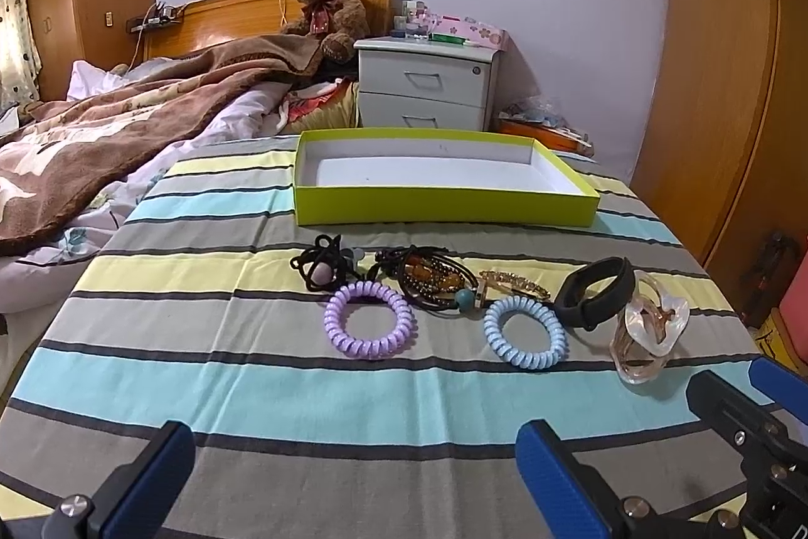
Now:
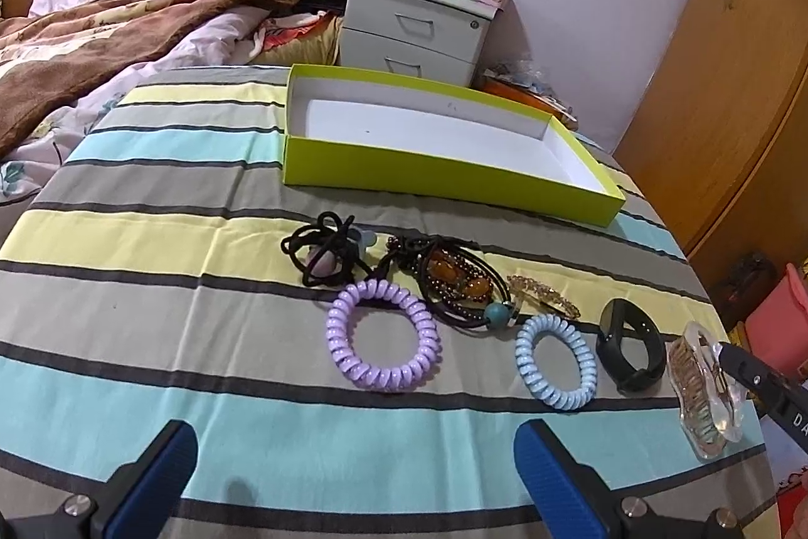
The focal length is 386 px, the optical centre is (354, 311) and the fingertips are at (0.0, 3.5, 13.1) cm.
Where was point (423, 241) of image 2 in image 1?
[400, 250]
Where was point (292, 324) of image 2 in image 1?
[300, 318]
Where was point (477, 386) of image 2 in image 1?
[447, 352]
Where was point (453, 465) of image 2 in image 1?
[423, 410]
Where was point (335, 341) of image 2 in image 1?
[330, 324]
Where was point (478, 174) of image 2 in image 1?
[460, 196]
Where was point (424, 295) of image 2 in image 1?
[404, 291]
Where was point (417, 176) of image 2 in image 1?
[406, 206]
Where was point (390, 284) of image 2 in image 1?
[373, 283]
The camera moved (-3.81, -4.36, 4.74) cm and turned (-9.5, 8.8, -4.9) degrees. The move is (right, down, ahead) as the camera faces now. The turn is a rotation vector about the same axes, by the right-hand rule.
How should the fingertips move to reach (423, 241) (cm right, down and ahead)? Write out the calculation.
Match in image 1: (400, 250)
Lens distortion: small
Without the rotation = (400, 250) rotated by (9.5, -8.8, 4.9) degrees = (349, 184)
Parallax in x = 349 - 423 = -74 px
Pixels from centre = 349 - 354 = -5 px
Depth = (focal length * move right - pixels from centre * move ahead) / parallax = (386 * (-3.81) - (-5) * 4.74) / (-74) = (-1470.66 - (-23.7)) / (-74) = -1446.96 / (-74) = 19.6 cm
Right of the camera ~ 3.6 cm
Down from the camera ~ -3.7 cm
From the fingertips = (right, down, depth) - fingertips = (3.6, -3.7, 19.6) - (0.0, 3.5, 13.1) = (3.6, -7.2, 6.5) cm
Between the fingers? no
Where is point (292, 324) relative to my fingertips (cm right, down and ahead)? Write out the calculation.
Match in image 1: (300, 318)
Lens distortion: small
Without the rotation = (300, 318) rotated by (9.5, -8.8, 4.9) degrees = (239, 245)
Parallax in y = 245 - 324 = -79 px
Pixels from centre = 245 - 311 = -66 px
Depth = (focal length * move down - pixels from centre * move ahead) / parallax = (386 * (-4.36) - (-66) * 4.74) / (-79) = (-1682.96 - (-312.84)) / (-79) = -1370.12 / (-79) = 17.3 cm
Right of the camera = (x - centre x) * depth / focal length = (292 - 354) * 17.3 / 386 = -2.8 cm
Down from the camera = (y - centre y) * depth / focal length = (324 - 311) * 17.3 / 386 = 0.6 cm
From the fingertips = (right, down, depth) - fingertips = (-2.8, 0.6, 17.3) - (0.0, 3.5, 13.1) = (-2.8, -2.9, 4.2) cm
Between the fingers? no
